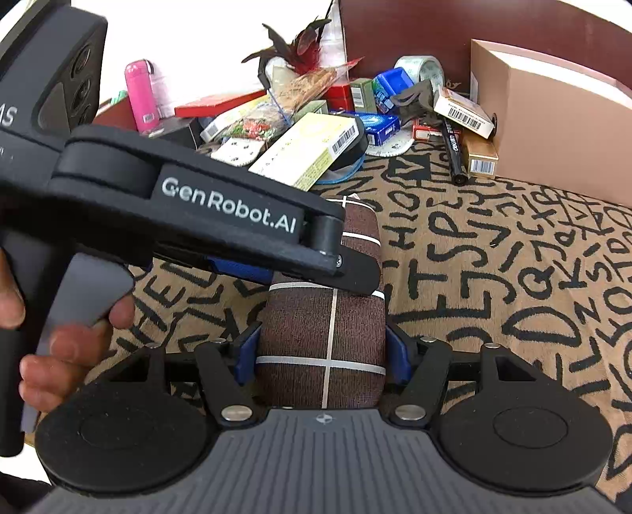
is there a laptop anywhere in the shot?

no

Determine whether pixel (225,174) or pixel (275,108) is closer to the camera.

pixel (225,174)

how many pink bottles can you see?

just one

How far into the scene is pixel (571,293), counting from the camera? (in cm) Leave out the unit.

14.6

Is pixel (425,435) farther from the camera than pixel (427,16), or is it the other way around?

pixel (427,16)

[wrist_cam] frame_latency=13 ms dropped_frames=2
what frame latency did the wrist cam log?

The logged frame latency is 13 ms.

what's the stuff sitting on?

It's on a brown cloth printed with black letters.

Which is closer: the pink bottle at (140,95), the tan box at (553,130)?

tan box

